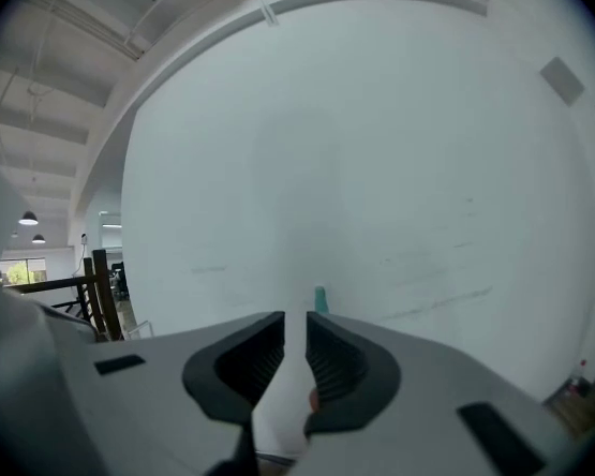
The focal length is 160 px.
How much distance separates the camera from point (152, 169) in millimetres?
502

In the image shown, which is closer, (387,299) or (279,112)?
(387,299)

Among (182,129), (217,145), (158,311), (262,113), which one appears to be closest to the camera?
(262,113)

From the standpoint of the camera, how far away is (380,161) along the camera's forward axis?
292 mm

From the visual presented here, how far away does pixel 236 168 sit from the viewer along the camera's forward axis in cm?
38.5

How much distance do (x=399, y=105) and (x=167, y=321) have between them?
39.33 inches

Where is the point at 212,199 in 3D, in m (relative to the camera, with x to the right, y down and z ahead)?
(-0.234, -0.104, 0.409)

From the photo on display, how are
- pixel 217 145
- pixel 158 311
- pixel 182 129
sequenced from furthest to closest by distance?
pixel 158 311, pixel 182 129, pixel 217 145

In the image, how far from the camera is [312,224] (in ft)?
1.10

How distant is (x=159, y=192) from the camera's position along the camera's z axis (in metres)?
0.48

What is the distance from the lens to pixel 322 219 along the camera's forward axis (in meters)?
0.33

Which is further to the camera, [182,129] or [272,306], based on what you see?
[182,129]

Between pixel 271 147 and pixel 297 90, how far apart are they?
0.593 feet

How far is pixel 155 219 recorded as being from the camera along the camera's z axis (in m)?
0.49

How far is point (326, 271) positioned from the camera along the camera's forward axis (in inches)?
12.92

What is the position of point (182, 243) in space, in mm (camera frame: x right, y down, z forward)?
(-361, 22, 448)

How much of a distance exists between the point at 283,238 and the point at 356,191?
0.18 m

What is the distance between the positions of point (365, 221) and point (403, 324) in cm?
23.1

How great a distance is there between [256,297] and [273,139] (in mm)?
388

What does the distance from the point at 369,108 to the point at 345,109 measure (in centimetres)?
5.5

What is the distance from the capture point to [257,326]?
0.286 feet

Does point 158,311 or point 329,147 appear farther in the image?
point 158,311

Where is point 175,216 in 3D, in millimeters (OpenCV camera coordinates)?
(-404, -69, 456)
